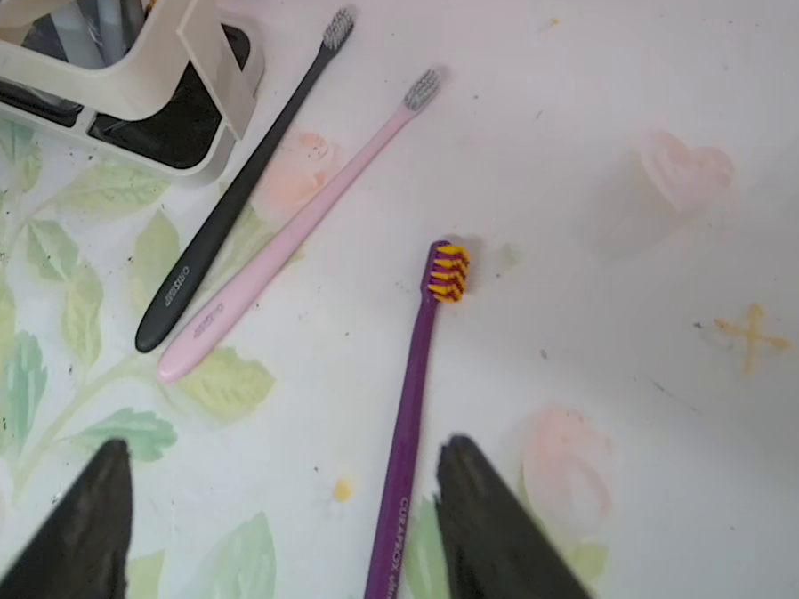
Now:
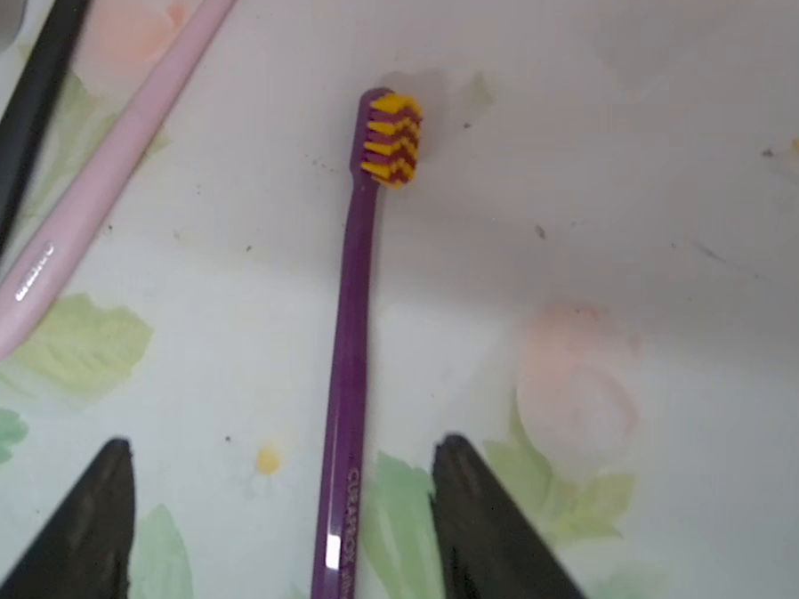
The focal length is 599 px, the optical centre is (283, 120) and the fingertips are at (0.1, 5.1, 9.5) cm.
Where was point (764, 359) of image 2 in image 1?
[701, 471]
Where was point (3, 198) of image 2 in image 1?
[195, 272]
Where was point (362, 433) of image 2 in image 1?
[411, 480]
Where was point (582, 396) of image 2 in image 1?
[570, 478]
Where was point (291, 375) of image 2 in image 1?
[366, 428]
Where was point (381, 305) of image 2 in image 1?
[433, 388]
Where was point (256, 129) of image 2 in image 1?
[361, 256]
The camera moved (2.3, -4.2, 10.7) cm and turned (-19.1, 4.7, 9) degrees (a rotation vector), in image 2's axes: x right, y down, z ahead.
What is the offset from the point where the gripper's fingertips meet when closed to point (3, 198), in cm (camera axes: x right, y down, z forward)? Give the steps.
Same point in image 1: (195, 272)
Lens distortion: small
With the camera's turn undone = (195, 272) rotated by (19.1, -4.7, -9) degrees = (156, 86)
Disparity in x = 156 − 3 = 153 px
Pixels from centre = 156 − 283 = -127 px
Depth = (focal length × move right − pixels from centre × move ahead) / disparity = (599 × 2.3 − (-127) × 10.7) / 153 = (1377.7 − (-1358.9)) / 153 = 2736.6 / 153 = 17.9 cm
Right of the camera = (x − centre x) × depth / focal length = (3 − 283) × 17.9 / 599 = -8.4 cm
Down from the camera = (y − centre y) × depth / focal length = (198 − 120) × 17.9 / 599 = 2.3 cm
From the fingertips = (right, down, depth) − fingertips = (-8.4, 2.3, 17.9) − (0.1, 5.1, 9.5) = (-8.5, -2.8, 8.4) cm
Between the fingers? no
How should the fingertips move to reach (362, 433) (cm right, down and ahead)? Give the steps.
Same point in image 1: (411, 480)
Lens distortion: small
With the camera's turn undone = (411, 480) rotated by (19.1, -4.7, -9) degrees = (381, 227)
Disparity in y = 227 − 433 = -206 px
Pixels from centre = 227 − 120 = 107 px
Depth = (focal length × move down − pixels from centre × move ahead) / disparity = (599 × (-4.2) − 107 × 10.7) / (-206) = (-2515.8 − 1144.9) / (-206) = -3660.7 / (-206) = 17.8 cm
Right of the camera ≈ 2.4 cm
Down from the camera ≈ 8.7 cm
From the fingertips = (right, down, depth) − fingertips = (2.4, 8.7, 17.8) − (0.1, 5.1, 9.5) = (2.3, 3.6, 8.3) cm
Between the fingers? no
